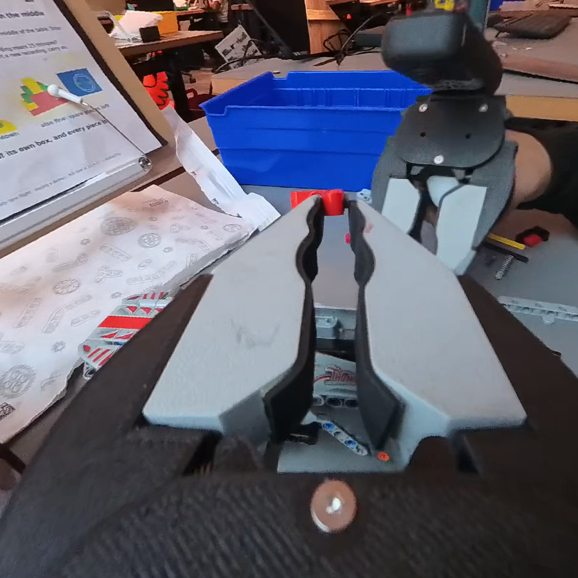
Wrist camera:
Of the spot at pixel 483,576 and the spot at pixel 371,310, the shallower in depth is the spot at pixel 483,576.
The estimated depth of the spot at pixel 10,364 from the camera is 280 mm.
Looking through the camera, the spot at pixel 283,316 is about 86 mm away.
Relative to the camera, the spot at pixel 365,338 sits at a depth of 79 mm.
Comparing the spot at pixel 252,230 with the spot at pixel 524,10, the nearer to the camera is the spot at pixel 252,230.
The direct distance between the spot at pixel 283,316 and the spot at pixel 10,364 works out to 263 mm.
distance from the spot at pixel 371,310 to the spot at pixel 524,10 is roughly 3099 mm
